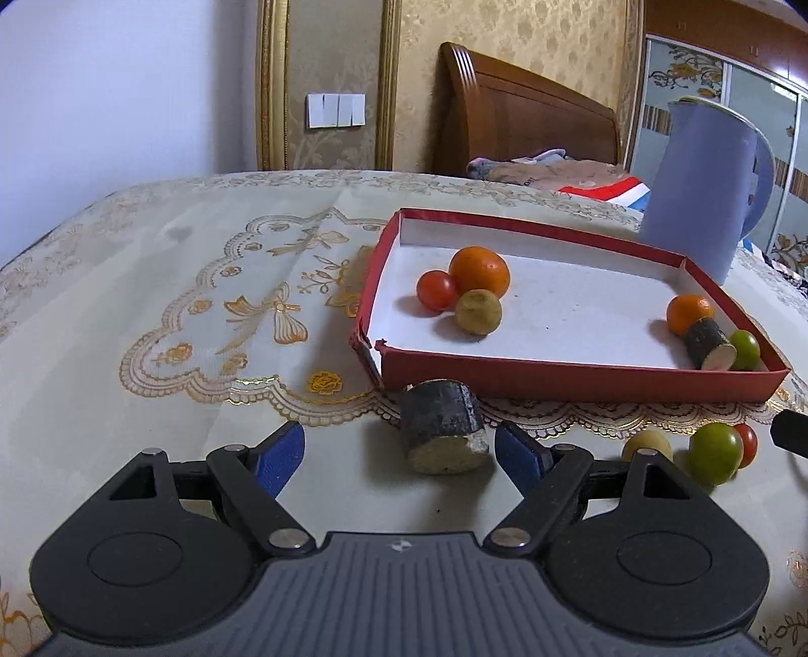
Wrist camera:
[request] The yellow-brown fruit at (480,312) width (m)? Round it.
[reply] 0.03 meters
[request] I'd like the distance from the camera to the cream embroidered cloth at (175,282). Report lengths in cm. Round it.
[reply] 27 centimeters
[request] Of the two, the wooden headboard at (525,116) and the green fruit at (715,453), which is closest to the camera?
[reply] the green fruit
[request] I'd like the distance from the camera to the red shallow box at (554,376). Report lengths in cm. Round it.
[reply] 17 centimeters
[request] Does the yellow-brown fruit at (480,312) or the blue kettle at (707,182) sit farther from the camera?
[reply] the blue kettle
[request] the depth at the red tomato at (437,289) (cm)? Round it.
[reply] 24 centimeters
